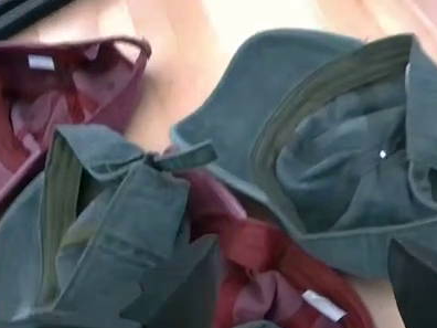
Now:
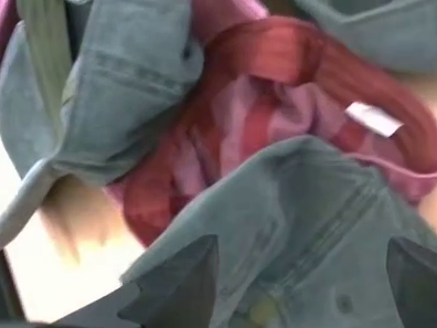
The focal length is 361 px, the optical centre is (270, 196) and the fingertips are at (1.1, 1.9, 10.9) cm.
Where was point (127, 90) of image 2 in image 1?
[124, 264]
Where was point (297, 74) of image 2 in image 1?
[264, 264]
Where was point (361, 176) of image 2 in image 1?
out of view
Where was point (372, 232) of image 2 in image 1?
out of view
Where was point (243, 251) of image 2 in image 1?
out of view
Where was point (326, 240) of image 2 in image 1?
out of view
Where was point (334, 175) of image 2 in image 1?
out of view
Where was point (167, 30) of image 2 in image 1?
[166, 220]
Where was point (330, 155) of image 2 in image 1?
out of view
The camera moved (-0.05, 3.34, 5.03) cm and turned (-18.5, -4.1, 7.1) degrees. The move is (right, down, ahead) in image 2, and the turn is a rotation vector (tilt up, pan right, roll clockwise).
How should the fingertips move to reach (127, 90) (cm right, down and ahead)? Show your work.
Same point in image 1: (124, 264)
Lens distortion: small
Without the rotation = (124, 264) rotated by (18.5, 4.1, -7.1) degrees = (157, 162)
Parallax in y = 162 - 90 = 72 px
Pixels from centre = 162 - 196 = -34 px
Depth = (focal length × move down - pixels from centre × move ahead) / parallax = (361 × 3.34 - (-34) × 5.03) / 72 = (1205.74 - (-171.02)) / 72 = 1376.76 / 72 = 19.1 cm
Right of the camera = (x - centre x) × depth / focal length = (127 - 270) × 19.1 / 361 = -7.6 cm
Down from the camera = (y - centre y) × depth / focal length = (90 - 196) × 19.1 / 361 = -5.6 cm
From the fingertips = (right, down, depth) - fingertips = (-7.6, -5.6, 19.1) - (1.1, 1.9, 10.9) = (-8.7, -7.5, 8.2) cm
Would closing now pinch that exact spot? no
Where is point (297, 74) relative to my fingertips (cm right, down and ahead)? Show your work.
Same point in image 1: (264, 264)
Lens distortion: small
Without the rotation = (264, 264) rotated by (18.5, 4.1, -7.1) degrees = (291, 145)
Parallax in y = 145 - 74 = 71 px
Pixels from centre = 145 - 196 = -51 px
Depth = (focal length × move down - pixels from centre × move ahead) / parallax = (361 × 3.34 - (-51) × 5.03) / 71 = (1205.74 - (-256.53)) / 71 = 1462.27 / 71 = 20.6 cm
Right of the camera = (x - centre x) × depth / focal length = (297 - 270) × 20.6 / 361 = 1.5 cm
Down from the camera = (y - centre y) × depth / focal length = (74 - 196) × 20.6 / 361 = -7.0 cm
From the fingertips = (right, down, depth) - fingertips = (1.5, -7.0, 20.6) - (1.1, 1.9, 10.9) = (0.4, -8.9, 9.7) cm
Would closing now pinch that exact spot? no
